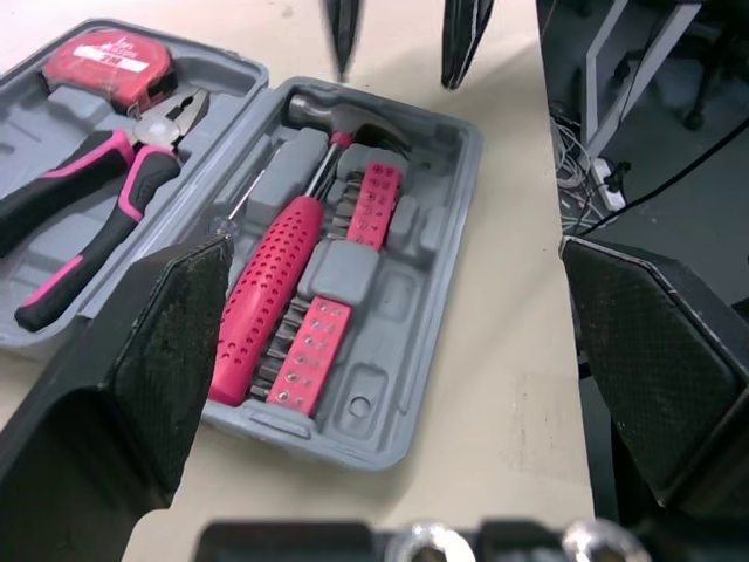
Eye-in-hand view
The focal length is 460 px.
(1) What does the bit rack located at [307, 353] measure across? I need it in centimetres.
Solution: Approximately 1.7 cm.
(2) Estimate the physical length of the bit rack located at [307, 353] from the picture. I need it in centimetres.
Solution: Around 4.4 cm long.
